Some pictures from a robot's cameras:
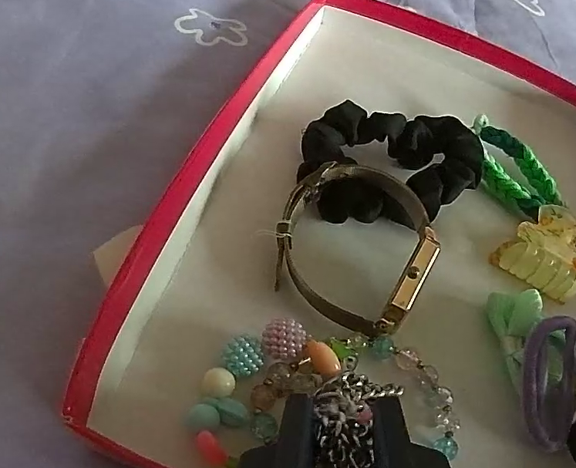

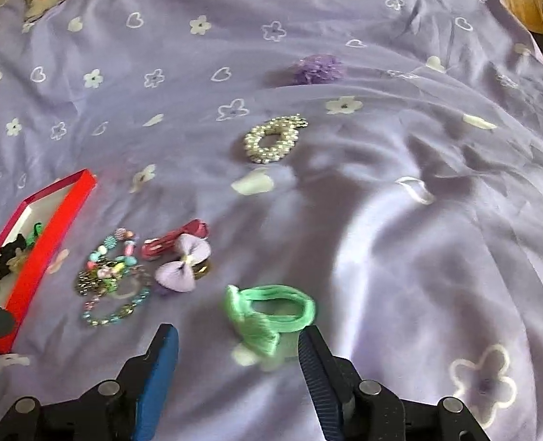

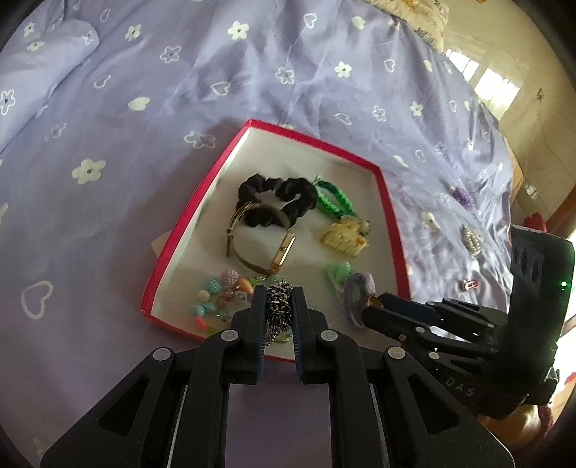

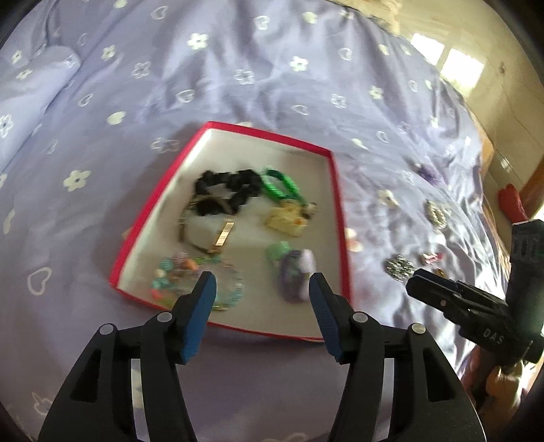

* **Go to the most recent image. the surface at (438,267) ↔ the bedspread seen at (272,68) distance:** 0.52 meters.
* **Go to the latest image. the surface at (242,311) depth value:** 0.17 meters.
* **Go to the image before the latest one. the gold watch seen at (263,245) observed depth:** 0.20 meters.
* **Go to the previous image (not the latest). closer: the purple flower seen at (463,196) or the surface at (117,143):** The surface at (117,143).
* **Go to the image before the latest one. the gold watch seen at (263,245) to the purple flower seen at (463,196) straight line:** 0.54 meters.
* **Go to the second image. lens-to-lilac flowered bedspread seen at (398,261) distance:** 0.17 meters.
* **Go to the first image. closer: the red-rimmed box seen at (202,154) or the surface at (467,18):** The red-rimmed box seen at (202,154).
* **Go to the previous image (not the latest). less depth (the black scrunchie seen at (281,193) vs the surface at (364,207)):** The black scrunchie seen at (281,193).
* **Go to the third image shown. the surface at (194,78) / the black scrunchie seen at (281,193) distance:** 0.30 meters.
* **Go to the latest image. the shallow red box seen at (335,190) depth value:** 0.27 meters.
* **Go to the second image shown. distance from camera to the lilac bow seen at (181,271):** 0.19 meters.
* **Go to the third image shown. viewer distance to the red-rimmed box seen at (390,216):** 0.25 meters.
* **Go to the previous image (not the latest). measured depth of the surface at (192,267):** 0.17 meters.
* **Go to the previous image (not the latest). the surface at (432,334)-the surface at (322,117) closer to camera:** The surface at (432,334).
